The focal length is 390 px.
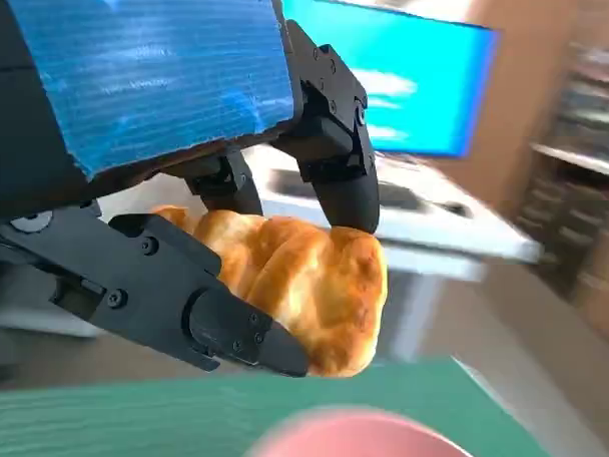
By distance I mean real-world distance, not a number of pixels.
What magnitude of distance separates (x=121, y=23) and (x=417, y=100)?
3.258ft

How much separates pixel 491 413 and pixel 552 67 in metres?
2.557

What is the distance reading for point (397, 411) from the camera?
436mm

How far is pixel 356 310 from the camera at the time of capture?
13.5 cm

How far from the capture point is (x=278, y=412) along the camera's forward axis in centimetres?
40.3

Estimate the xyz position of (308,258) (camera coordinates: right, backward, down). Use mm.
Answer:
(1, -135, 10)

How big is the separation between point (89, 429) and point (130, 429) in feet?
0.113

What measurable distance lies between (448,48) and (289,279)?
3.165 ft

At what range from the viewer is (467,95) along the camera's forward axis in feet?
3.202

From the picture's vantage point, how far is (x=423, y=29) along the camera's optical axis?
0.894 m

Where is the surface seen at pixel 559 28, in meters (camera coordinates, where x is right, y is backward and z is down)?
(1.480, -2.282, -1.160)

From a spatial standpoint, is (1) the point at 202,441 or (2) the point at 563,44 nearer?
(1) the point at 202,441

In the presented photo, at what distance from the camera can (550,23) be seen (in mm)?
2268

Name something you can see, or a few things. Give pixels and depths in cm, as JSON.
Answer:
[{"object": "golden bread roll", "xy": [305, 283], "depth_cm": 13.4}]

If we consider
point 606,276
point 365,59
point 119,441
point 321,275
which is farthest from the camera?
point 606,276

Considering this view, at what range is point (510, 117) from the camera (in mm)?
2417

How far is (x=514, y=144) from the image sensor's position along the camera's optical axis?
8.137 ft

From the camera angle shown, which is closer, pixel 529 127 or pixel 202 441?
pixel 202 441
